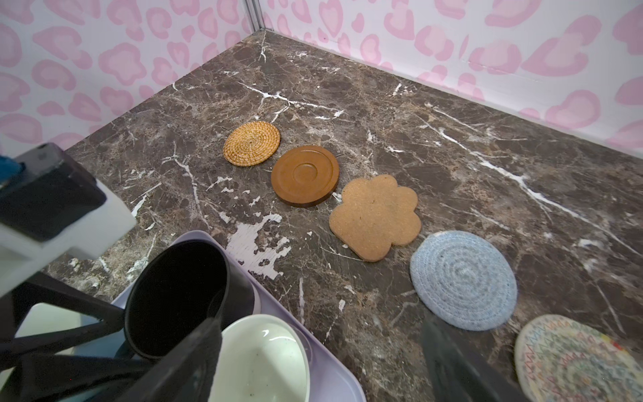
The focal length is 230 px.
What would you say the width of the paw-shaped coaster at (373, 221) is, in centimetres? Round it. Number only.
11
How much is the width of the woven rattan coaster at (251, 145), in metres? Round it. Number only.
0.11
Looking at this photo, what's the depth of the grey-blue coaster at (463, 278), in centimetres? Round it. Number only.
26
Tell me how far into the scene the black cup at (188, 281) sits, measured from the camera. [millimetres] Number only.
235
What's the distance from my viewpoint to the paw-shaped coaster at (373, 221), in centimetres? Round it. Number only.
30
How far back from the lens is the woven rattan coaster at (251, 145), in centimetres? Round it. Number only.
41
